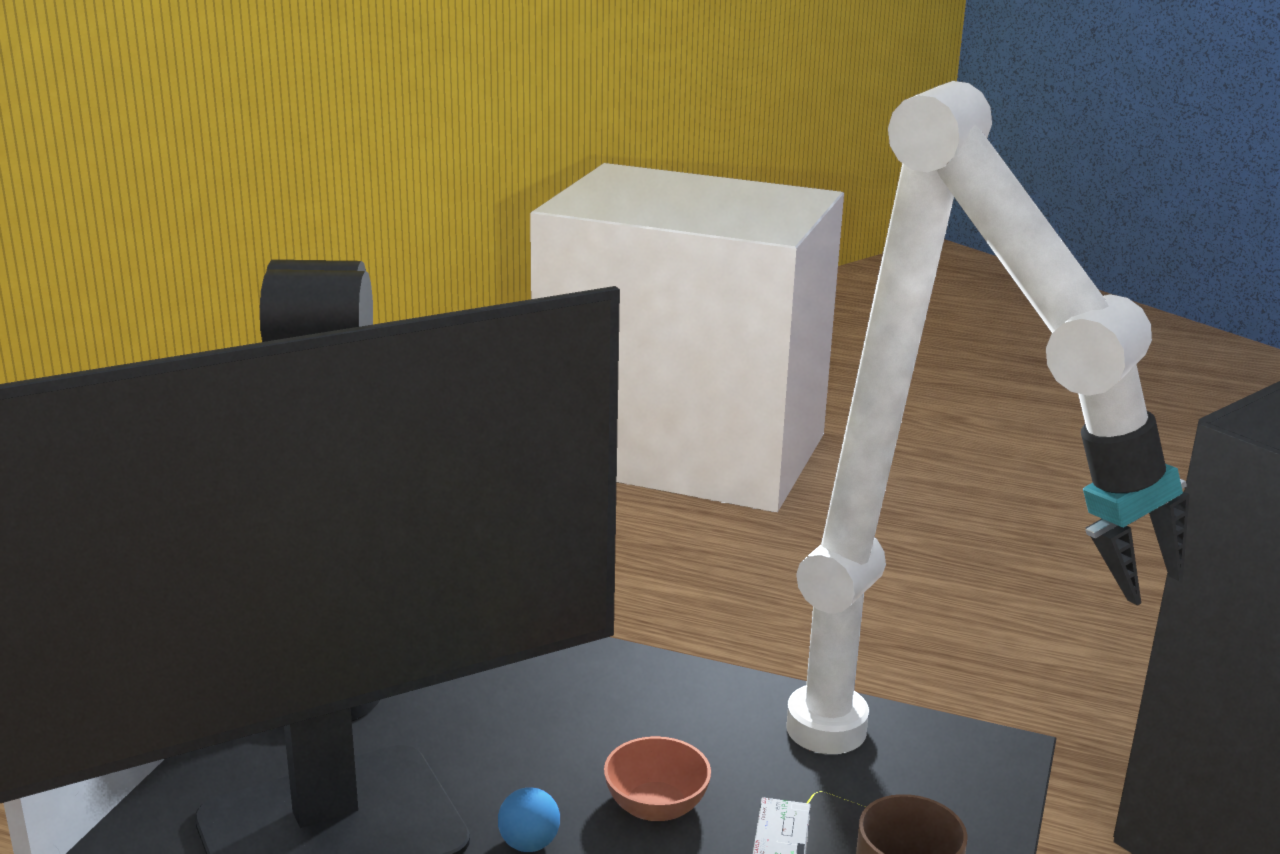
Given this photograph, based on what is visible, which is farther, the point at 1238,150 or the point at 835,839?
the point at 1238,150

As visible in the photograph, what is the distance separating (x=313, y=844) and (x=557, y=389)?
1.531 ft

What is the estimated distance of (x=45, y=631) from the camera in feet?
3.737

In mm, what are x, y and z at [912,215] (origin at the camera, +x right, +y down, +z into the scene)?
(226, -176, 1223)

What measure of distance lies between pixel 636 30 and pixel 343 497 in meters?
3.237

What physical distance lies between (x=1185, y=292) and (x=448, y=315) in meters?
4.047

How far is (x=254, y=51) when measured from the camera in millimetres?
3495

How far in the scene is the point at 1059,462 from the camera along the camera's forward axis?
380.4 centimetres

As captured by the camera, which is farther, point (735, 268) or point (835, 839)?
point (735, 268)

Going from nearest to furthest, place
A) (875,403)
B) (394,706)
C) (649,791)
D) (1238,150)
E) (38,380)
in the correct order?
(38,380) < (875,403) < (649,791) < (394,706) < (1238,150)

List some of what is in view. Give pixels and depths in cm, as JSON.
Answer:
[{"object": "ball", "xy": [528, 819], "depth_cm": 130.5}]

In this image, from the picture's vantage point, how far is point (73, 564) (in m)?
1.128

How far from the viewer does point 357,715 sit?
1499 millimetres

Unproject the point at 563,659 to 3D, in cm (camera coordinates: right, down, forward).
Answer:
(-8.4, 25.4, 161.0)

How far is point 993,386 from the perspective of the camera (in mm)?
4236

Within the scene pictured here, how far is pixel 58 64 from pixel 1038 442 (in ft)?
8.423

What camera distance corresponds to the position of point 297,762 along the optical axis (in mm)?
1312

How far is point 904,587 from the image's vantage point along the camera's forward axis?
10.602 feet
